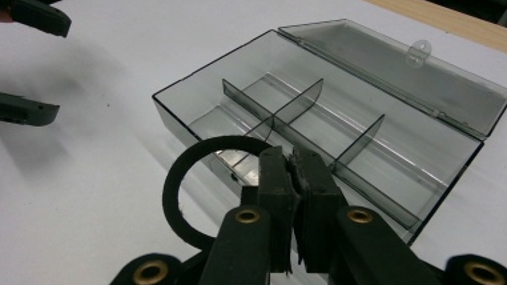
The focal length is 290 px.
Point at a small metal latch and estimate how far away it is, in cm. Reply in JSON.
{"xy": [421, 49], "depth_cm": 29.8}
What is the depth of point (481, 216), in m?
0.192
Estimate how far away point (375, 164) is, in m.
0.217
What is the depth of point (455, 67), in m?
0.283
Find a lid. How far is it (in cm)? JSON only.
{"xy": [458, 97], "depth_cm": 25.4}
